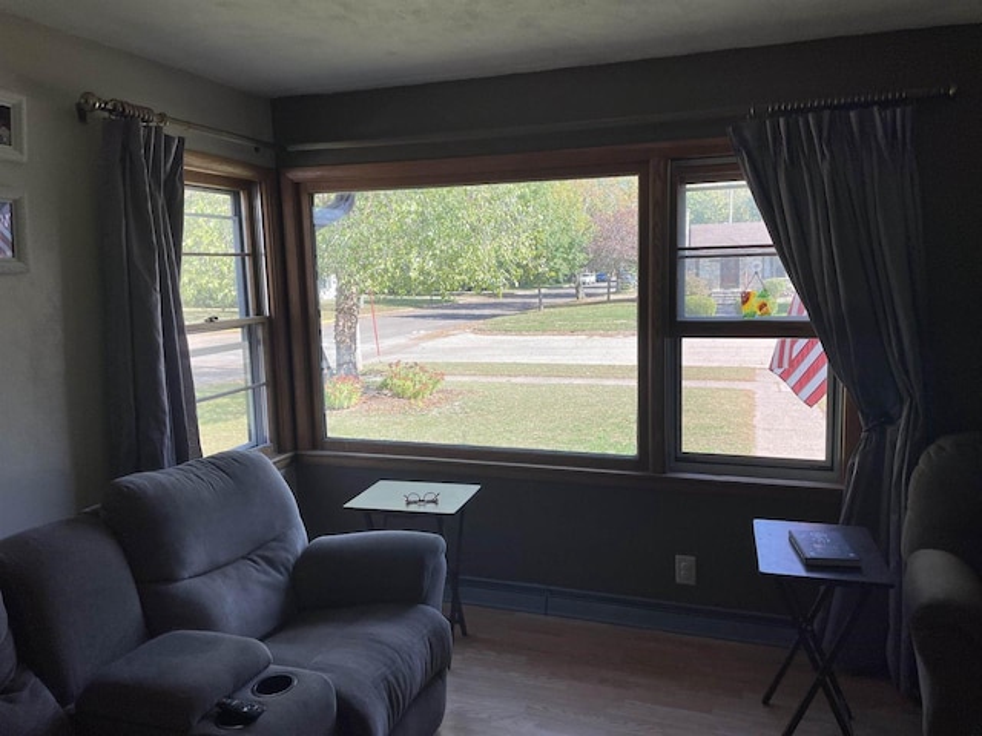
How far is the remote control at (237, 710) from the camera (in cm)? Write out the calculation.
Edges: (216, 705), (264, 711)
Actual span across the line of sight ≈ 11.4 cm
Apparent span = √((264 - 216)² + (711 - 705)²) = 48 px
Focal length ≈ 760 px
Distance = focal length · actual span / apparent span = 760 · 11.4 / 48 = 180.5 cm
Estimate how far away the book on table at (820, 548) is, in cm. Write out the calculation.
Edges: (788, 532), (860, 565)
Actual span across the line of sight ≈ 25.0 cm
Apparent span = √((860 - 788)² + (565 - 532)²) = 79 px
Distance = focal length · actual span / apparent span = 760 · 25.0 / 79 = 240.5 cm
